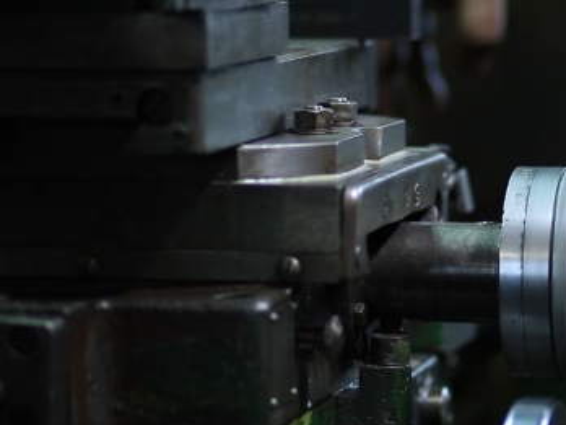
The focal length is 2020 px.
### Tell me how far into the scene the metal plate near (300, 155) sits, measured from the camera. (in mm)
885

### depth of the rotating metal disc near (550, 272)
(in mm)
876

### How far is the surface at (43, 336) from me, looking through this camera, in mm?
822

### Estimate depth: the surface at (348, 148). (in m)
0.910

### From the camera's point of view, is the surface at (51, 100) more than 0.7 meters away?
Yes

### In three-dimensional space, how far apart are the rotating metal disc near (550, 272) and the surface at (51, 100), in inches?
8.9

